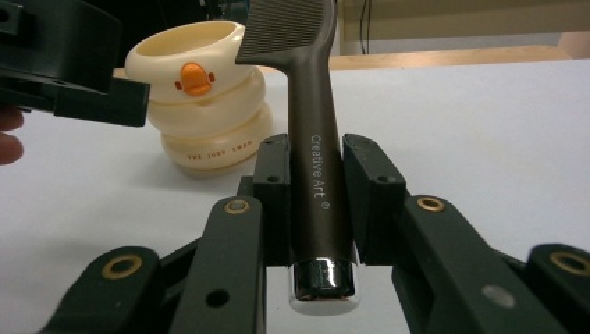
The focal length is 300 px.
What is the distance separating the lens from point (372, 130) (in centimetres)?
27.5

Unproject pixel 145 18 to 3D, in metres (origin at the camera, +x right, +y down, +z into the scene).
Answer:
(-0.670, -0.665, 1.349)

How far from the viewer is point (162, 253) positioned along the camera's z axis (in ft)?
0.656

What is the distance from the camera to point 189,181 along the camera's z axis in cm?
25.4

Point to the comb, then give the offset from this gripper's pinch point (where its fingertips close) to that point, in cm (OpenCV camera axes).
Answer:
[313, 139], offset (-0.3, -1.5, -1.8)

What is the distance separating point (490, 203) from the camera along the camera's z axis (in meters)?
0.194

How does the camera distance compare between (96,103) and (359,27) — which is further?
(359,27)

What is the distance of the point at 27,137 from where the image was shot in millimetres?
363

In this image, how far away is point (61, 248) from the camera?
0.711 feet

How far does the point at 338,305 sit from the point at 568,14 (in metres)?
1.780

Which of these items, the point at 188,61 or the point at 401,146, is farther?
the point at 401,146

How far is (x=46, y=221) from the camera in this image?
0.790 ft

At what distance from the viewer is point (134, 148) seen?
309 mm

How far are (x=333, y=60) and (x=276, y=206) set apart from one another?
43.5 centimetres

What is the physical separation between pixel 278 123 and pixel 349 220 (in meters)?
0.231

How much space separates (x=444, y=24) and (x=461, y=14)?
71 mm

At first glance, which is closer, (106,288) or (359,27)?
(106,288)

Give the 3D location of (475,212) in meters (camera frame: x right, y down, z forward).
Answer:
(0.115, 0.029, 0.191)
